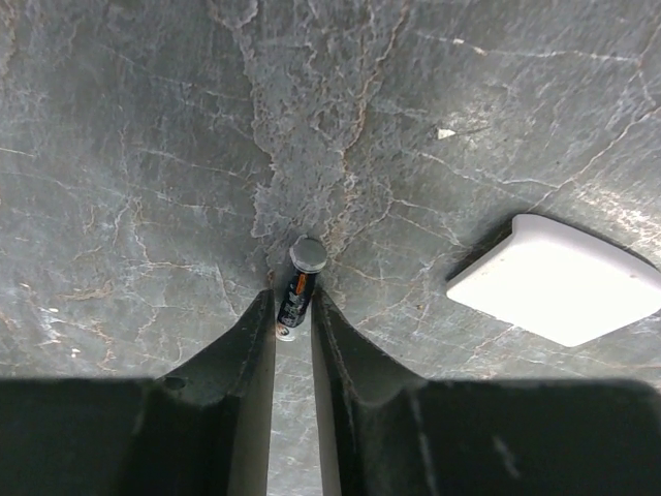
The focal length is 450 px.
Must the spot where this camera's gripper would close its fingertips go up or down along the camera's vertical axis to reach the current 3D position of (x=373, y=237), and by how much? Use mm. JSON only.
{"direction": "up", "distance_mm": 20}

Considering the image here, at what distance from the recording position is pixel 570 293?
128mm

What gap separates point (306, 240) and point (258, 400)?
0.182ft

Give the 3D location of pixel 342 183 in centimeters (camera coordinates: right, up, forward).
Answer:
(0.3, 1.7, 11.7)

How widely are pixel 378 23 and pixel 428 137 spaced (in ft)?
0.093

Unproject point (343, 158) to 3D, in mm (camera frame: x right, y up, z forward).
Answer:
(3, 22, 111)

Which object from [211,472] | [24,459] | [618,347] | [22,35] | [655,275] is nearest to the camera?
[24,459]

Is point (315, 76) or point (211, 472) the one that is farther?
point (315, 76)

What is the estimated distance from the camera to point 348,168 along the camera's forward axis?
0.373 feet

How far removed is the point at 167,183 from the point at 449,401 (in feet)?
0.355

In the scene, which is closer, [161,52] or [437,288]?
[161,52]

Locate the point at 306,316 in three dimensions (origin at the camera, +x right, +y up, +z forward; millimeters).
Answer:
(-9, -24, 159)

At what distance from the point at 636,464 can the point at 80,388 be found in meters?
0.041

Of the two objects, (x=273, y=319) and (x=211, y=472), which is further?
(x=273, y=319)

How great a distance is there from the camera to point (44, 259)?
0.153 metres

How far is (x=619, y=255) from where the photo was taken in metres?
0.121

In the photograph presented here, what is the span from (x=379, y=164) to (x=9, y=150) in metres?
0.103

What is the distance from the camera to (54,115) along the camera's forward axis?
0.110m

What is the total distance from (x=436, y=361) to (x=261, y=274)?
0.243ft

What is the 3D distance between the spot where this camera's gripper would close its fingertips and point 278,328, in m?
0.012

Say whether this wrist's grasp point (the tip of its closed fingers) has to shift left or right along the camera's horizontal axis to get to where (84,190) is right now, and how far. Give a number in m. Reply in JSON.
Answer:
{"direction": "left", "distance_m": 0.061}

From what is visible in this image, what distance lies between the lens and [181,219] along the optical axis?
0.433 feet

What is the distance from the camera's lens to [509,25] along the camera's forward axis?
87 millimetres

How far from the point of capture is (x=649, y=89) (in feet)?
0.306

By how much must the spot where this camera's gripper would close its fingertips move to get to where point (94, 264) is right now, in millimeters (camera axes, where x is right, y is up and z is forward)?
(-71, 12, 3)

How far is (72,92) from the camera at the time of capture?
4.15 inches

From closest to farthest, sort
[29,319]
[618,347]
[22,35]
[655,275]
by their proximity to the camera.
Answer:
[22,35]
[655,275]
[618,347]
[29,319]
